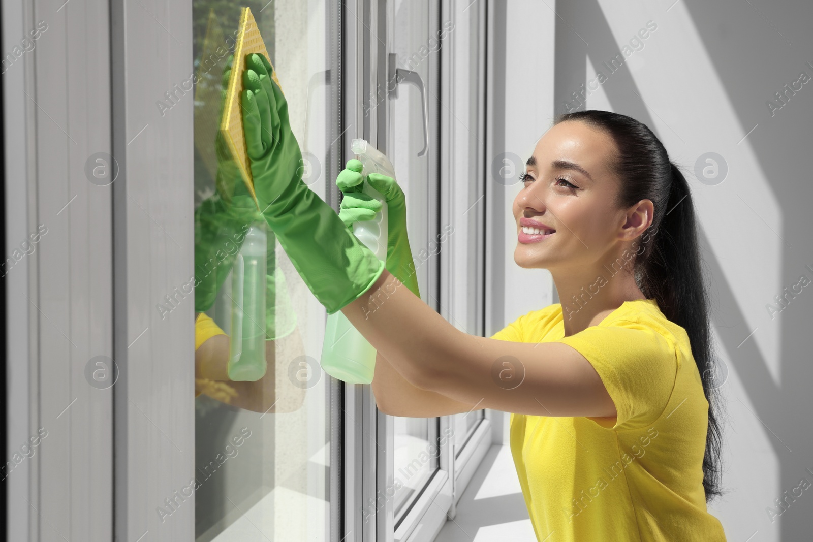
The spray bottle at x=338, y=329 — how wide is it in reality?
8 centimeters
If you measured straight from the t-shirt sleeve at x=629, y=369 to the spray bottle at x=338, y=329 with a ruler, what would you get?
30 centimeters
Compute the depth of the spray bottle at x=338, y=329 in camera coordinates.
83 centimeters
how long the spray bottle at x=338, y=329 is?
24 centimeters
